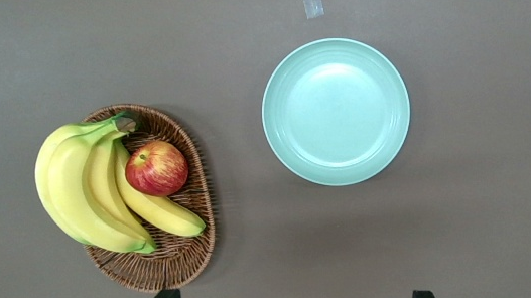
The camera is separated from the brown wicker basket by 576 millimeters.
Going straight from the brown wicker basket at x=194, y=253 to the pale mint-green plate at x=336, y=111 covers 294 millimeters.
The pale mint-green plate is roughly 197 millimeters across.
